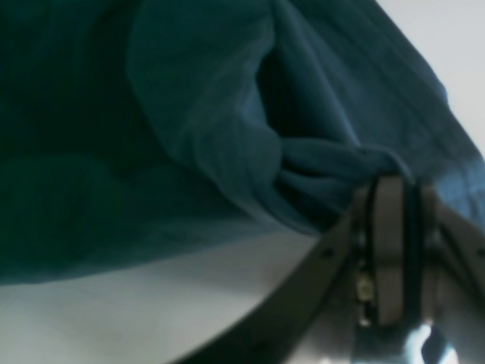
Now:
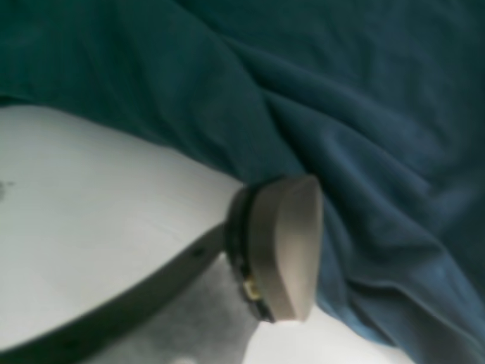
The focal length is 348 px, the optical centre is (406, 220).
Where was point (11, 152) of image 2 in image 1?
out of view
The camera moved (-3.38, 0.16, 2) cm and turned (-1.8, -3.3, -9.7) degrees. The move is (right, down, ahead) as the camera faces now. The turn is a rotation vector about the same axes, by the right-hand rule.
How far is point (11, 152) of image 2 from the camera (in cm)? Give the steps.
Match in image 1: out of view, so can't triangulate
Depth ≈ 19.8 cm
